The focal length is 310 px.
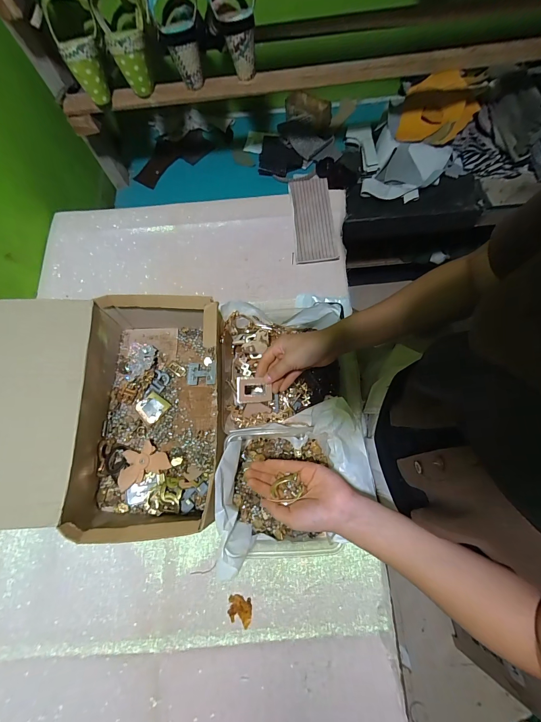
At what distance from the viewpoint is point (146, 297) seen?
1.588 feet

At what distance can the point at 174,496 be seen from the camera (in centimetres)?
48.0

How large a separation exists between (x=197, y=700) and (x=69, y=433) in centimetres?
40.2

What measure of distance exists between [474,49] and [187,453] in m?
0.867

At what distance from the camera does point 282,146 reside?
82.4 cm

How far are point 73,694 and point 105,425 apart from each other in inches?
14.18

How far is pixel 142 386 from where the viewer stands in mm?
533

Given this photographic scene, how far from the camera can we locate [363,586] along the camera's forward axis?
438mm

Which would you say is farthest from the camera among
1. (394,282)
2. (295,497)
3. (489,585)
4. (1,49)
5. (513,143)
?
(394,282)

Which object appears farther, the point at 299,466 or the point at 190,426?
the point at 190,426

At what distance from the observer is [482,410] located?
25.3cm

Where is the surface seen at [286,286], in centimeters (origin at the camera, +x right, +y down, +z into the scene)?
(3.2, -14.3, 59.4)

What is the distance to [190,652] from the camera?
0.428m

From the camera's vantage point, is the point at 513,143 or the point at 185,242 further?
the point at 513,143

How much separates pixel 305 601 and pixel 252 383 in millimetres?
323

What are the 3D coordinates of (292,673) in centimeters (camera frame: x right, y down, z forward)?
(3.0, 42.4, 41.3)

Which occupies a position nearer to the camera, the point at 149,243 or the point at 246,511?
the point at 246,511

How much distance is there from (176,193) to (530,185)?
2.968ft

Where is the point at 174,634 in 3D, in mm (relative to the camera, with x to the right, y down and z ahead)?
(-136, 389, 437)

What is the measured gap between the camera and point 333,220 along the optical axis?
61.3 centimetres

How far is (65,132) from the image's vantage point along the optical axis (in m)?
0.715

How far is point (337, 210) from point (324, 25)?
378 mm

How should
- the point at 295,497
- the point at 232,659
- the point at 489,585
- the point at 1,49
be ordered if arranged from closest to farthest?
the point at 489,585
the point at 295,497
the point at 232,659
the point at 1,49
